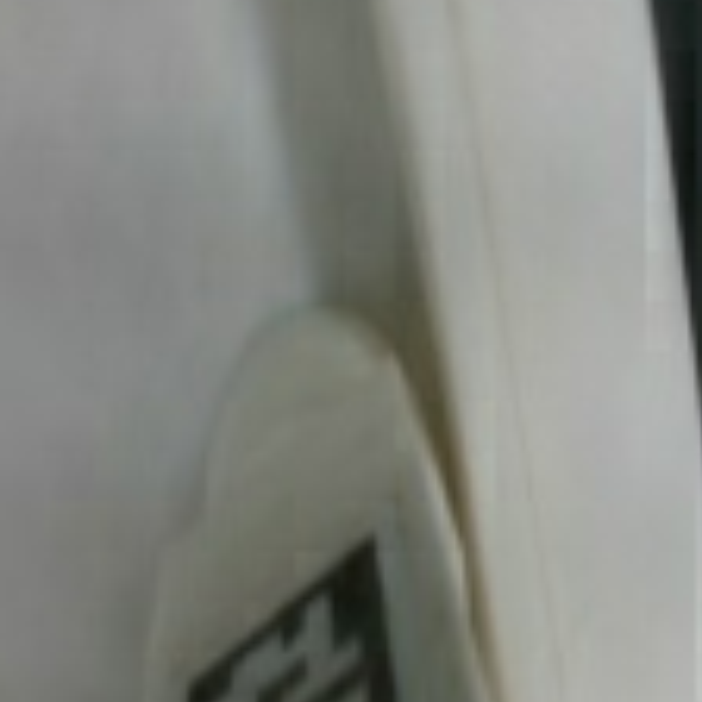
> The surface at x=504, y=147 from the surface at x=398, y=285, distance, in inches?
Approx. 1.0 inches.
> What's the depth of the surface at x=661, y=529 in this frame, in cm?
Approx. 12.7 centimetres.
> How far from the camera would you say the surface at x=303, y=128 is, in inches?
Approx. 5.4 inches.
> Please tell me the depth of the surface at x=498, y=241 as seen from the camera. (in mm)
Approx. 121 millimetres.
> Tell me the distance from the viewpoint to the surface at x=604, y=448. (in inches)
Approx. 4.9 inches.
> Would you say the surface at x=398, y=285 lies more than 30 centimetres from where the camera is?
No.
